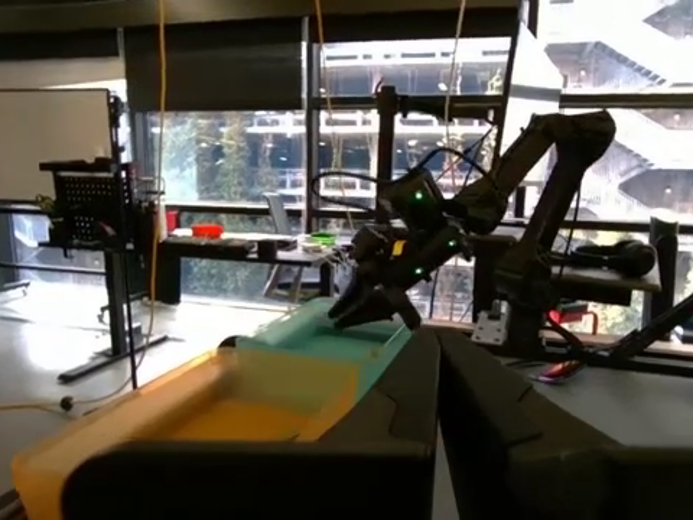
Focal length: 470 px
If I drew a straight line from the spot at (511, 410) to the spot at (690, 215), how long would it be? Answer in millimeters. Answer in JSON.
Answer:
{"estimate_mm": 3493}
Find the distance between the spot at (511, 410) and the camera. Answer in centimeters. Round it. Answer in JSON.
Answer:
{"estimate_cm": 6}
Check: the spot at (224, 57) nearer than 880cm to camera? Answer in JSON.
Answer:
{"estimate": true}
